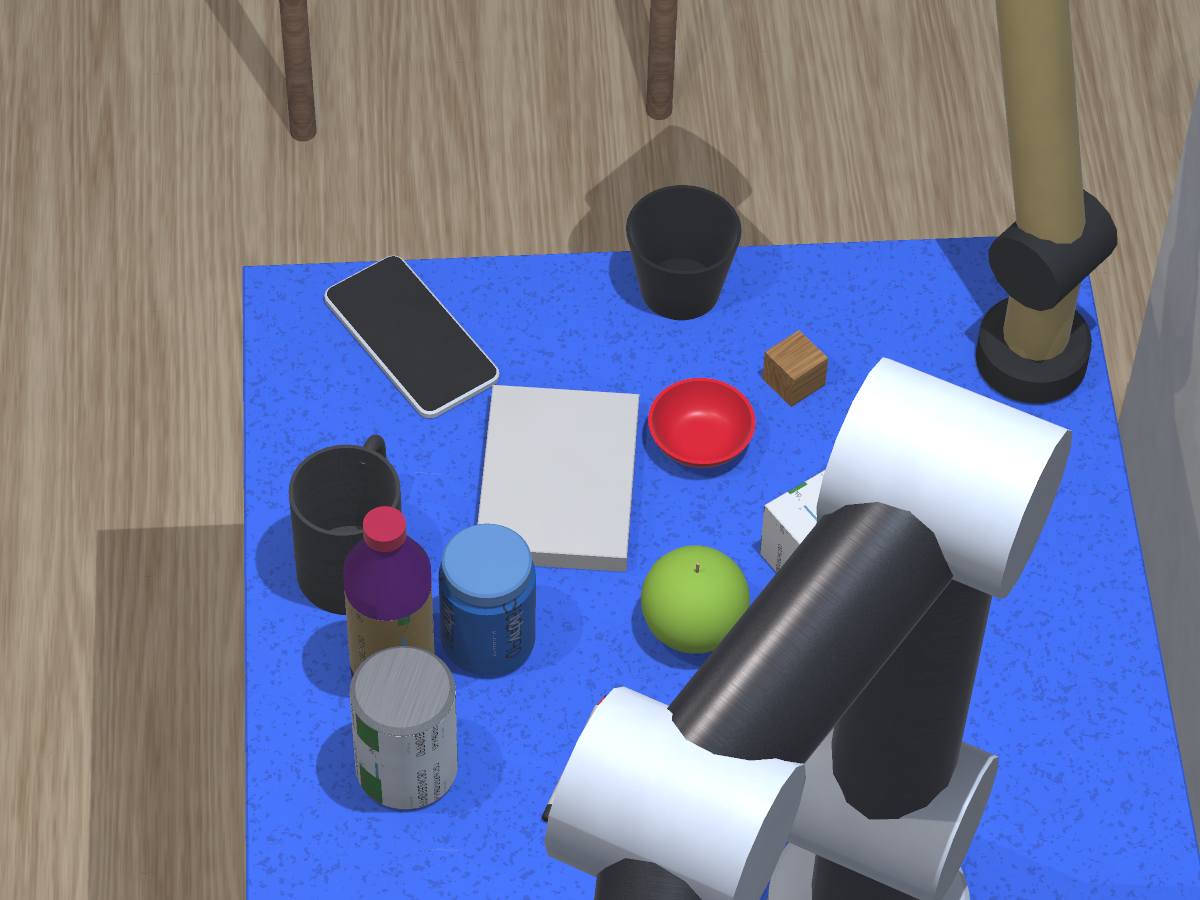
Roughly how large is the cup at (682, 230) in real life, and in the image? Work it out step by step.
Physical span ≈ 10.5 cm
Edges: (653, 310), (699, 187)
Span in pixels = √((699 − 653)² + (310 − 187)²) = 131 px
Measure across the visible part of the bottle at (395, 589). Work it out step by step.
Physical span ≈ 6.1 cm
Edges: (345, 592), (431, 587)
Span in pixels = √((431 − 345)² + (592 − 587)²) = 86 px
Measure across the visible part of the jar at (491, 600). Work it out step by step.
Physical span ≈ 6.9 cm
Edges: (439, 600), (535, 600)
Span in pixels = 535 − 439 = 96 px
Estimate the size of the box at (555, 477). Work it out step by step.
Physical span ≈ 11.4 cm
Edges: (483, 472), (632, 483)
Span in pixels = √((632 − 483)² + (483 − 472)²) = 149 px
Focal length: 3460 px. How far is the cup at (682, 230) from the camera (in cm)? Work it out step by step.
Depth = focal length × physical span / span in pixels = 3460 × 10.5 / 131 = 277.3 cm
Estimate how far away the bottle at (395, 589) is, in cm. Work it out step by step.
Depth = focal length × physical span / span in pixels = 3460 × 6.1 / 86 = 245.4 cm
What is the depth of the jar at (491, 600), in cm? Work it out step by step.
Depth = focal length × physical span / span in pixels = 3460 × 6.9 / 96 = 248.7 cm
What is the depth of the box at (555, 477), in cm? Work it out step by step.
Depth = focal length × physical span / span in pixels = 3460 × 11.4 / 149 = 264.7 cm
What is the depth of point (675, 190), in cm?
273.8
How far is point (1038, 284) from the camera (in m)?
2.598
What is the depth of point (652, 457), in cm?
267.4
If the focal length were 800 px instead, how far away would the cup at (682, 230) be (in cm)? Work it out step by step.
Depth = focal length × physical span / span in pixels = 800 × 10.5 / 131 = 64.1 cm
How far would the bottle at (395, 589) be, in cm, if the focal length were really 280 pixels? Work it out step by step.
Depth = focal length × physical span / span in pixels = 280 × 6.1 / 86 = 19.9 cm
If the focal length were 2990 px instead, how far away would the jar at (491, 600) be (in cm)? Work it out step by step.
Depth = focal length × physical span / span in pixels = 2990 × 6.9 / 96 = 214.9 cm
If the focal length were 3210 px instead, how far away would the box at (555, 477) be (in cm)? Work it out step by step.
Depth = focal length × physical span / span in pixels = 3210 × 11.4 / 149 = 245.6 cm
